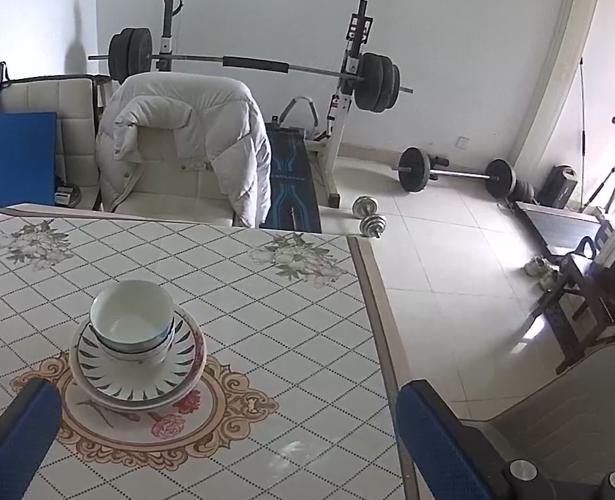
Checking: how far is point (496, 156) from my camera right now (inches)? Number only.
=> 110.9
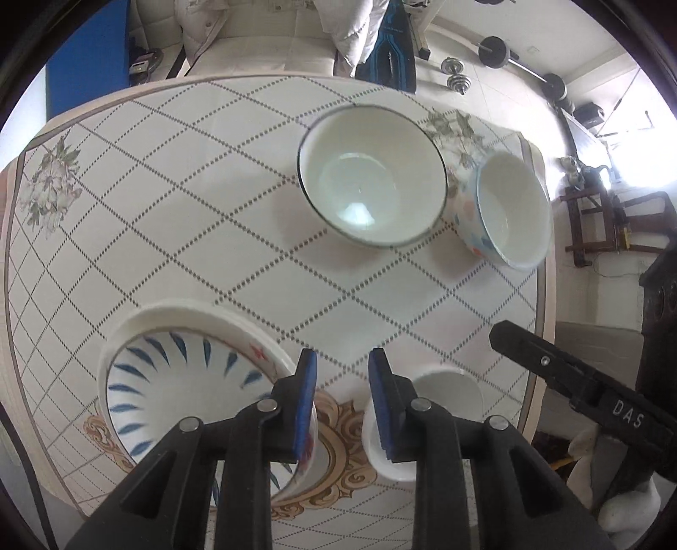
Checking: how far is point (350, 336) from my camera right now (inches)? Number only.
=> 9.4
